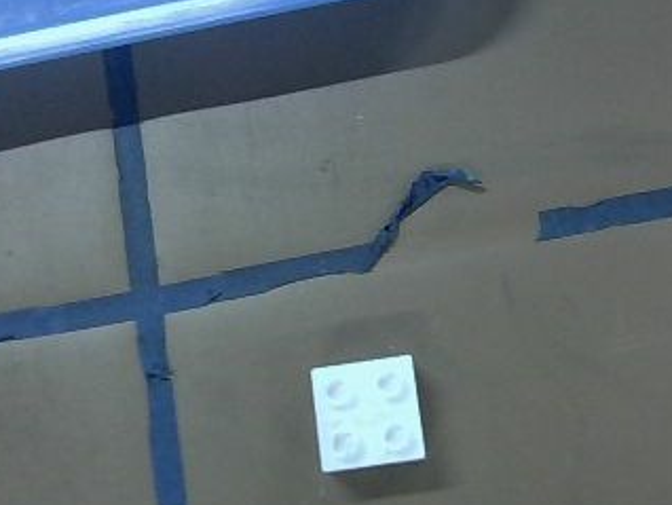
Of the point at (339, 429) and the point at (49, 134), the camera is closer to the point at (339, 429).
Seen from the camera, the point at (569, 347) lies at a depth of 31.5 centimeters.
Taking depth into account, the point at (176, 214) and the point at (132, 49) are 6.5 centimeters apart.
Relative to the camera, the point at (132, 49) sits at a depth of 35.9 centimeters.
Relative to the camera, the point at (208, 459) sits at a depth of 32.2 centimeters.
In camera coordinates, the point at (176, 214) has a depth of 34.2 centimeters.
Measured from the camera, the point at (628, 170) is 32.6 centimeters away.
